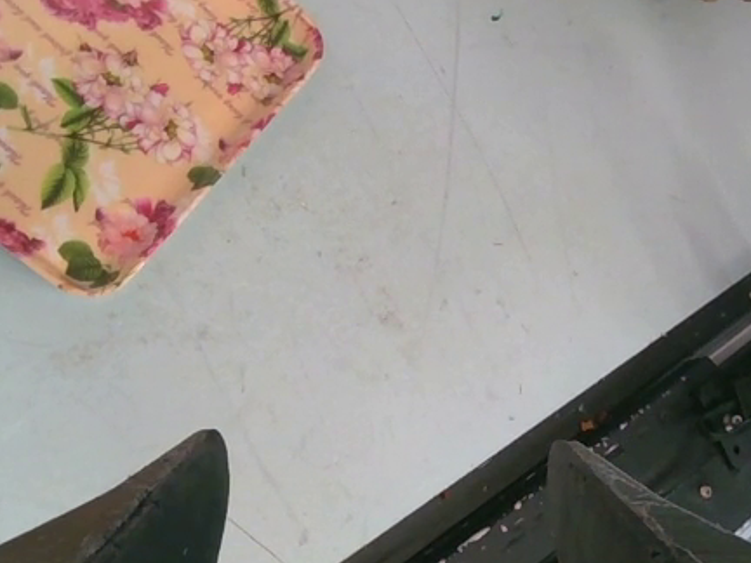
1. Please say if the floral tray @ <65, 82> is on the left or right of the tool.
For the floral tray @ <65, 82>, it's left.
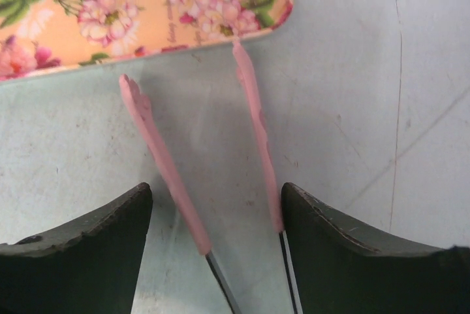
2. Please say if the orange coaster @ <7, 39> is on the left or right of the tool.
For the orange coaster @ <7, 39>, it's left.
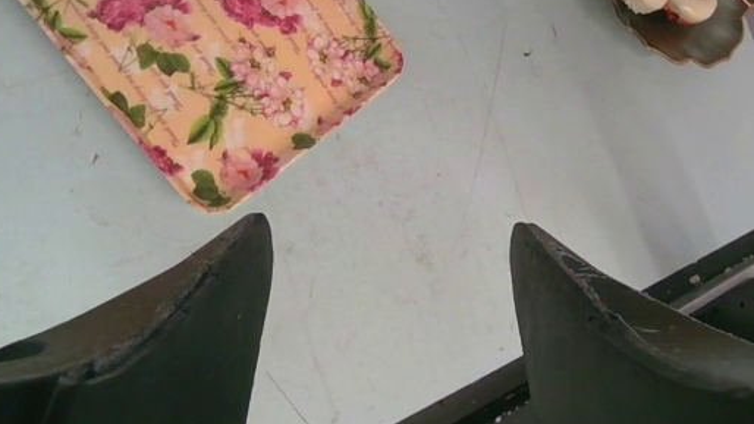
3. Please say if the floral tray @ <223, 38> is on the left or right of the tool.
For the floral tray @ <223, 38>, it's left.
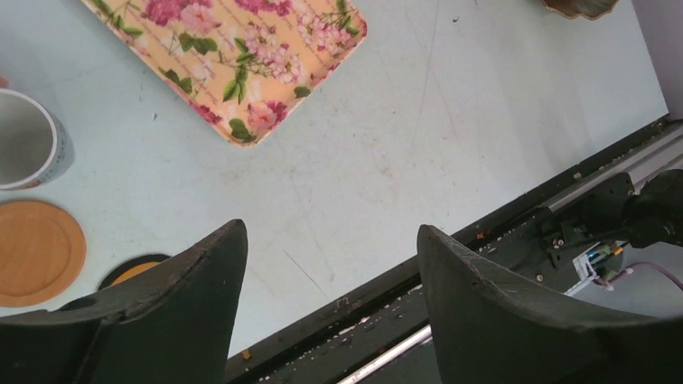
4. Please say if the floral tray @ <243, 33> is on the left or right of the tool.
For the floral tray @ <243, 33>, it's left.
